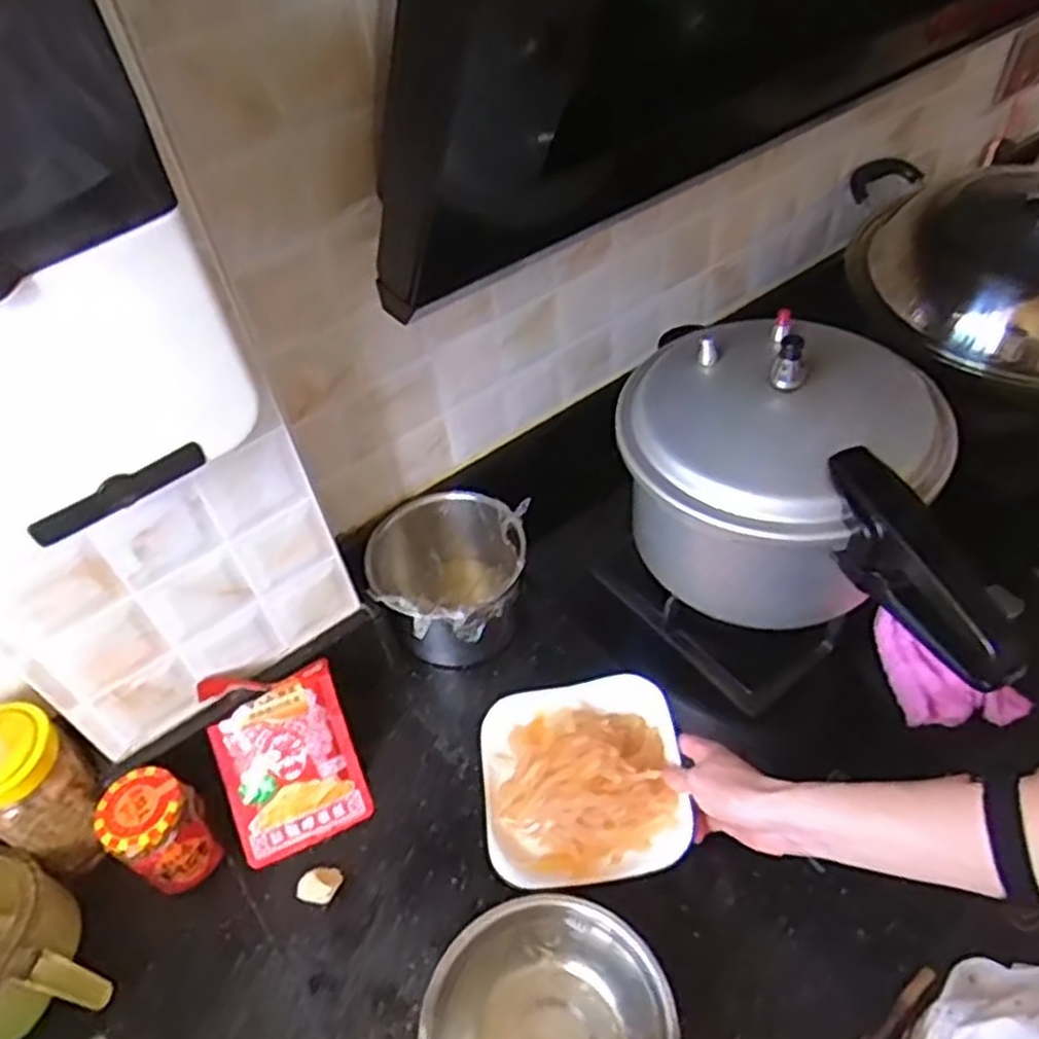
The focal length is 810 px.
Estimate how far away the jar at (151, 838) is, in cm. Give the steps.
Edges: (105, 788), (217, 869)
Real span ≈ 11.5 cm
Apparent span = √((217 − 105)² + (869 − 788)²) = 138 px
Depth = focal length × real span / apparent span = 810 × 11.5 / 138 = 67.5 cm
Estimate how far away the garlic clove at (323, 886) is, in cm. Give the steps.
Edges: (296, 886), (341, 886)
Real span ≈ 3.8 cm
Apparent span = 341 − 296 = 45 px
Depth = focal length × real span / apparent span = 810 × 3.8 / 45 = 68.4 cm
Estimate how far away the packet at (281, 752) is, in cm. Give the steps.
Edges: (272, 683), (326, 840)
Real span ≈ 14.7 cm
Apparent span = √((326 − 272)² + (840 − 683)²) = 166 px
Depth = focal length × real span / apparent span = 810 × 14.7 / 166 = 71.7 cm
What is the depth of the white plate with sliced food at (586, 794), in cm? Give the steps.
Edges: (590, 680), (589, 885)
Real span ≈ 17.6 cm
Apparent span = √((590 − 589)² + (885 − 680)²) = 205 px
Depth = focal length × real span / apparent span = 810 × 17.6 / 205 = 69.5 cm
